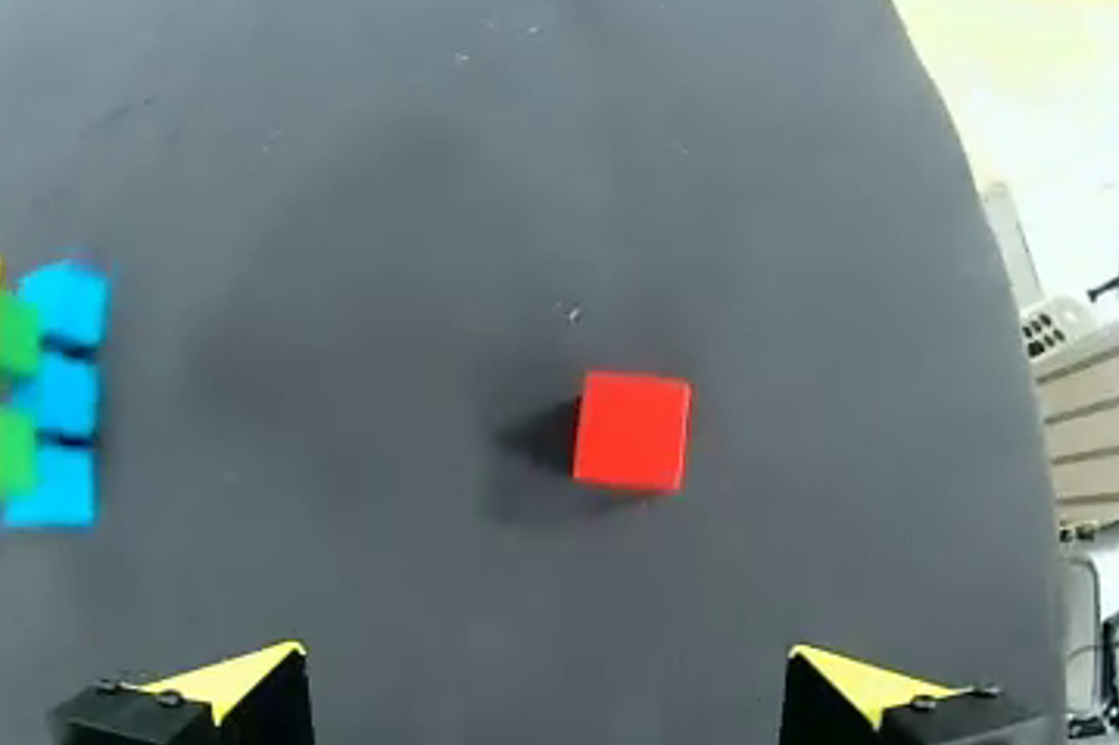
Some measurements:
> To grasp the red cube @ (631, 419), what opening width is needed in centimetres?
Approximately 3.0 centimeters
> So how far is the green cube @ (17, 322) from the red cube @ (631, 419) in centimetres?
Approximately 23.8 centimeters
